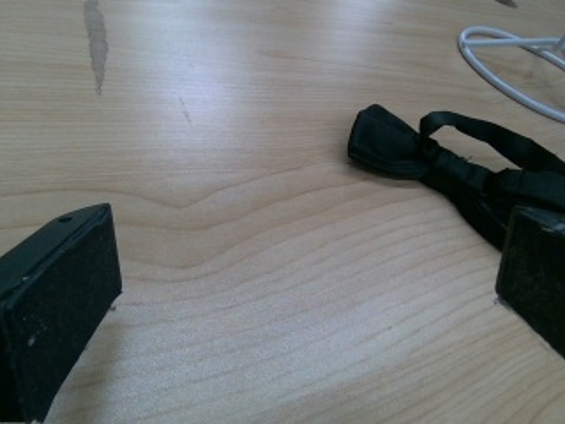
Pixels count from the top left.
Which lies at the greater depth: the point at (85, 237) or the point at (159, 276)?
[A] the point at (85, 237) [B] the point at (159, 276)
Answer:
B
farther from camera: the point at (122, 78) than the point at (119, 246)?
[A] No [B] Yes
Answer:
B
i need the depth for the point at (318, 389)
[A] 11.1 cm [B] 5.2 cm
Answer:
A
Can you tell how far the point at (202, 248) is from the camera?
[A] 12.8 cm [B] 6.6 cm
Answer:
A
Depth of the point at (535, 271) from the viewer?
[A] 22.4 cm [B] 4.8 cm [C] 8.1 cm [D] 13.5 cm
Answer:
C
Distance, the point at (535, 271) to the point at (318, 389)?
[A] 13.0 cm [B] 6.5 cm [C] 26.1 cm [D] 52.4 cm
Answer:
B
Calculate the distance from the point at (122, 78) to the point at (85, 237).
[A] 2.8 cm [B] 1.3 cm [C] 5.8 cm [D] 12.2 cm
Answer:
D
